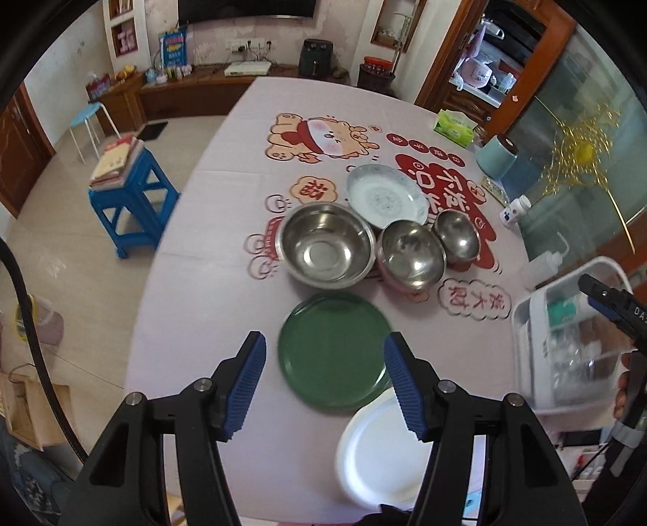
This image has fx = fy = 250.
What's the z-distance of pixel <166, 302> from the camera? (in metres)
0.343
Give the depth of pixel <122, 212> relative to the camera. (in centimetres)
112.6
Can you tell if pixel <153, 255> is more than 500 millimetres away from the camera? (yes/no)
Yes
